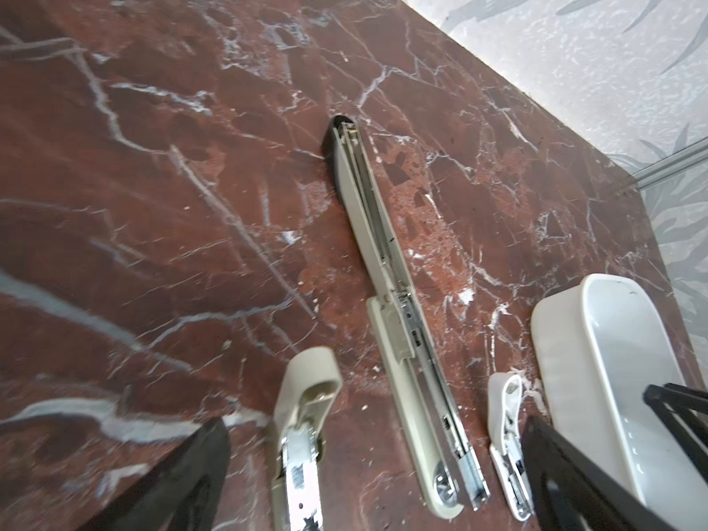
(1) If the image were rotated by two quarter turns, would the small white stapler located at [509, 437] sit on the right or left?
a) right
b) left
Solution: b) left
(2) If the small white stapler located at [509, 437] slid sideways at a constant speed, which way, left or right, would get it out of the photo sooner?
a) right
b) left
Solution: a) right
